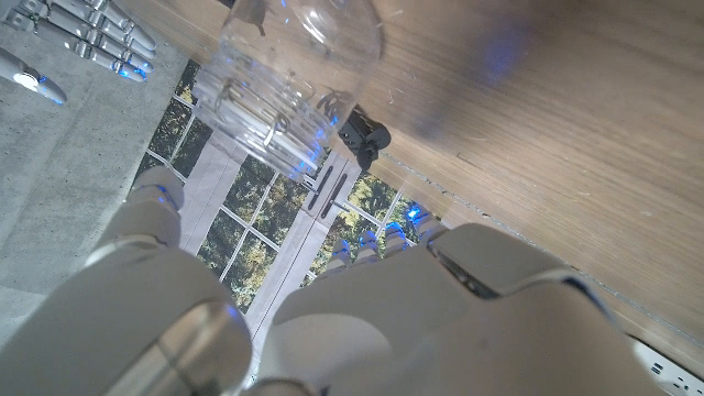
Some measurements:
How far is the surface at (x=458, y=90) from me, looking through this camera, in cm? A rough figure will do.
14
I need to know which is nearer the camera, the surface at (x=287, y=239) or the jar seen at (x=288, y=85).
jar seen at (x=288, y=85)
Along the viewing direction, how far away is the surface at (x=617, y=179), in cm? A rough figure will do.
13
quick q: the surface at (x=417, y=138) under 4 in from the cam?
No.
